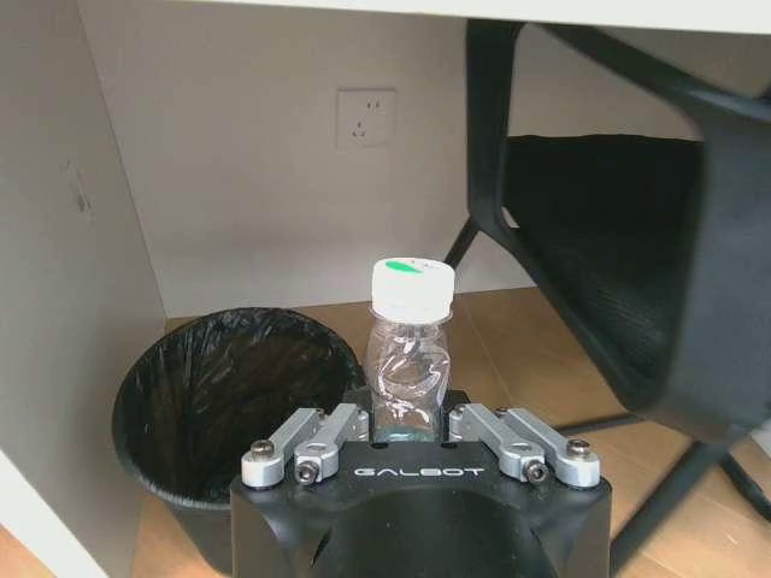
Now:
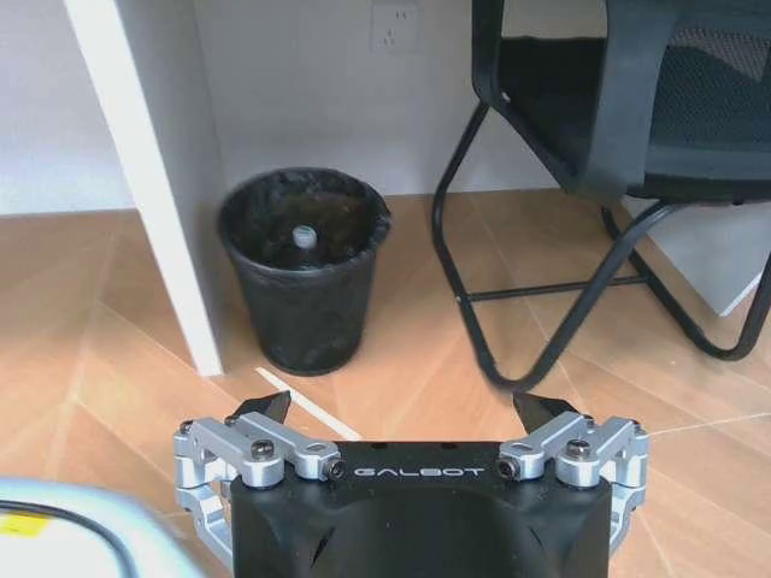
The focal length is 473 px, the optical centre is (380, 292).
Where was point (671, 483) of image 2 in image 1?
out of view
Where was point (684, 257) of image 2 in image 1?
hidden
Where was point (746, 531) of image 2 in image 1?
out of view
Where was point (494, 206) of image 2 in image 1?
[488, 312]
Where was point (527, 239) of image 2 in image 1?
[529, 356]
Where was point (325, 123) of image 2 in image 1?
[284, 226]
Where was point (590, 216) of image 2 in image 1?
hidden
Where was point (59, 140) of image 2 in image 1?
out of view
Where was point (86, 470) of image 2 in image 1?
out of view
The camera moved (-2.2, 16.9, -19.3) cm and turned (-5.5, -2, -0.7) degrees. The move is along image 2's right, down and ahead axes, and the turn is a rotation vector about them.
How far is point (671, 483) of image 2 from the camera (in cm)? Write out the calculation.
Same point in image 1: out of view, so can't triangulate
Depth ≈ 72.0 cm
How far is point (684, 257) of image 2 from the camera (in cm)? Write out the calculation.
Same point in image 1: hidden, so can't triangulate
Depth ≈ 107.4 cm
